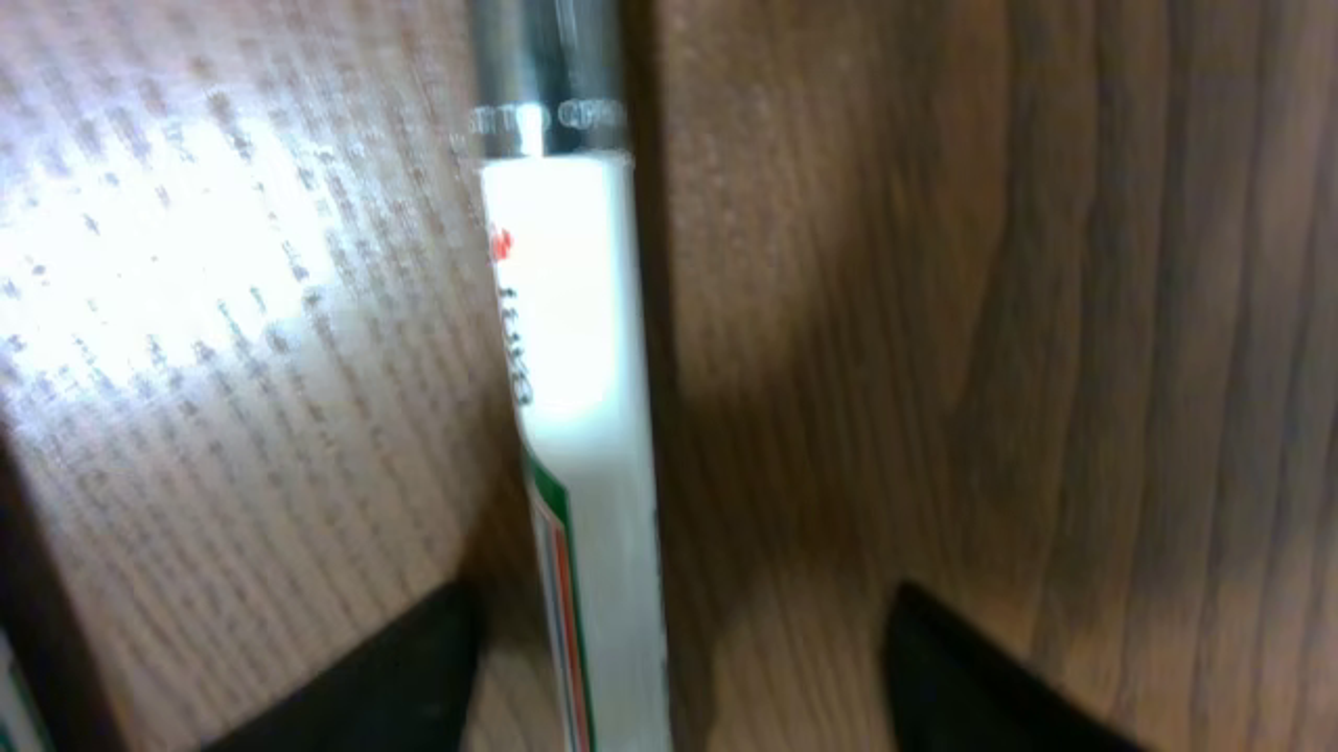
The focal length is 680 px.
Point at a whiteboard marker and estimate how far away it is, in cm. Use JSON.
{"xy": [550, 115], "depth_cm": 6.4}
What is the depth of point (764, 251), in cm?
8.5
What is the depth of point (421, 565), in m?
0.093
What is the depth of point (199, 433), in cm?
8.3
